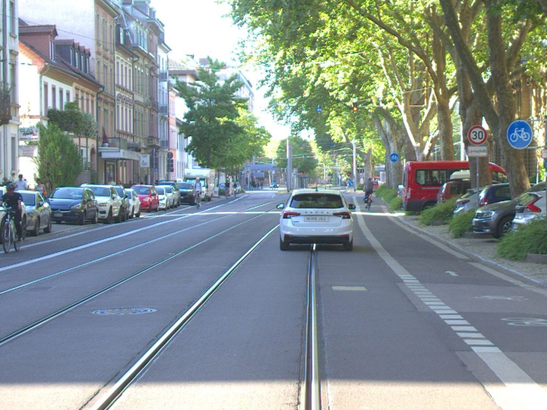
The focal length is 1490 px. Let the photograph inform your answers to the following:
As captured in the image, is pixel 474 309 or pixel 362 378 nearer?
pixel 362 378

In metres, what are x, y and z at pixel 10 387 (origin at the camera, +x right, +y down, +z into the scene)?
(-2.02, 1.39, 11.50)

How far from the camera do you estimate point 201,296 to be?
20.5 meters

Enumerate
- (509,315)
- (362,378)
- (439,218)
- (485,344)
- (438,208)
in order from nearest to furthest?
1. (362,378)
2. (485,344)
3. (509,315)
4. (439,218)
5. (438,208)

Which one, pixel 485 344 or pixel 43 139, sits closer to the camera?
pixel 485 344

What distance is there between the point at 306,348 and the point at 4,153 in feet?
193

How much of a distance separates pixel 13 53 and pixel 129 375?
207ft

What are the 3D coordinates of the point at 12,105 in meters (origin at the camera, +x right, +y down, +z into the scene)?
(-12.05, -4.58, 69.18)

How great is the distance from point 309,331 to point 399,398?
15.8ft

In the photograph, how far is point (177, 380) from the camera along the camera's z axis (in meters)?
11.7

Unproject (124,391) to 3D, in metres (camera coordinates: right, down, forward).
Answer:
(-1.10, 1.38, 11.05)

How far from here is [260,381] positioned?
461 inches

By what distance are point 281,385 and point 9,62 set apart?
6391 centimetres

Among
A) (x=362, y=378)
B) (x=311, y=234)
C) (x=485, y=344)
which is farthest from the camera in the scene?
(x=311, y=234)

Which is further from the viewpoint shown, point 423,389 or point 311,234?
point 311,234

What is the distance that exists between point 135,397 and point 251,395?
84cm

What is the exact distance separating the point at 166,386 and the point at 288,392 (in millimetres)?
1069

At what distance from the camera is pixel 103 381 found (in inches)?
459

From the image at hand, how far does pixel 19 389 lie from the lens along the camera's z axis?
11.4 meters

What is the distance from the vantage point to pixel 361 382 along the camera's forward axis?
11391 millimetres

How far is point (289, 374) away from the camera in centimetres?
1202

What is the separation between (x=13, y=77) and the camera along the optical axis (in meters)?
73.7

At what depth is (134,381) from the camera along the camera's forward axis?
11524 millimetres
